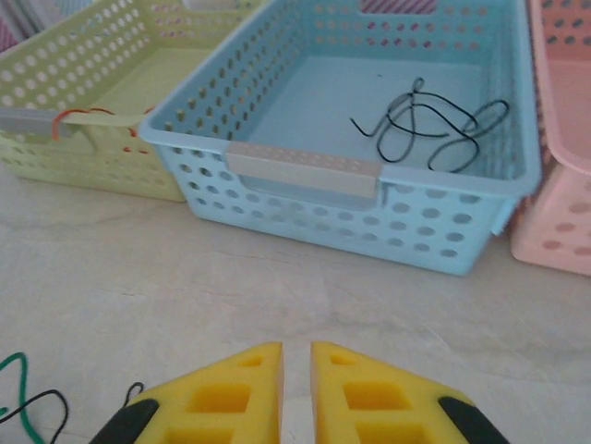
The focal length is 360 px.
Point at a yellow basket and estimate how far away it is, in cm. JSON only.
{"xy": [117, 55], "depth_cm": 43.5}
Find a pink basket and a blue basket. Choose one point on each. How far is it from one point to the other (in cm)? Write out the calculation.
Pink basket: pixel (552, 221), depth ≈ 18.3 cm
Blue basket: pixel (263, 150), depth ≈ 18.2 cm
Difference across the image ≈ 15.1 cm
Depth difference = 18.3 - 18.2 = 0.1 cm
Distance = sqrt(difference across the image^2 + depth difference^2) = sqrt(15.1^2 + 0.1^2) = 15.1 cm
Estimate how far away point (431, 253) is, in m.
0.206
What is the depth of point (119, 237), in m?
0.272
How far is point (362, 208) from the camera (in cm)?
19.3
